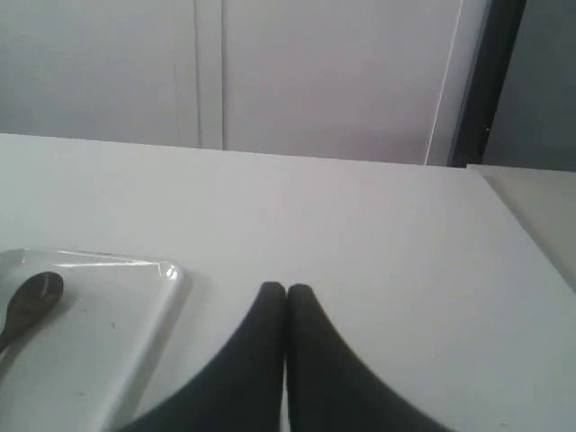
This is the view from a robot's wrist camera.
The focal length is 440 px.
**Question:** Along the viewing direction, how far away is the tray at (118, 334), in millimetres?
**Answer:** 375 mm

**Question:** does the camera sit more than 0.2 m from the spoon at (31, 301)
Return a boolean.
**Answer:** true

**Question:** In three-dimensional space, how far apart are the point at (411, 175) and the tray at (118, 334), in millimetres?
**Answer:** 484 mm

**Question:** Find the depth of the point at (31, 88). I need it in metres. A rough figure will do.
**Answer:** 0.86 m

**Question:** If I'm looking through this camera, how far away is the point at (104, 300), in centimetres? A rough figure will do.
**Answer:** 41 cm

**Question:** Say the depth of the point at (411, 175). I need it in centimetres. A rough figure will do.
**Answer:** 69 cm

